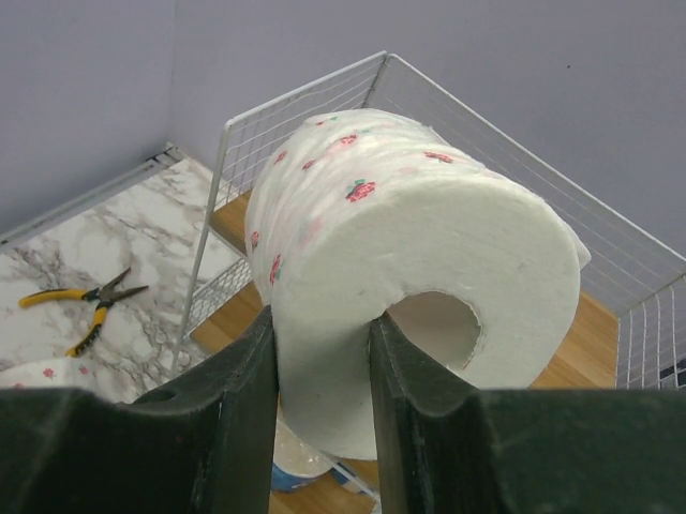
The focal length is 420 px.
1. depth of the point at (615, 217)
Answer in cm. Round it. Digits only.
33
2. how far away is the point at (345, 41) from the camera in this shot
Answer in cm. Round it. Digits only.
59
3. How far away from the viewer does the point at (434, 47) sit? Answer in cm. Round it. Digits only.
54
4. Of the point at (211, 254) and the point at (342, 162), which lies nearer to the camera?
point at (342, 162)
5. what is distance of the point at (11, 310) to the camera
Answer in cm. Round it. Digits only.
57
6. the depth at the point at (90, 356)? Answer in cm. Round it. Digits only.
57
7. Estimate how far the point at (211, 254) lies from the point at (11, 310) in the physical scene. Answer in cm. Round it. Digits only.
29
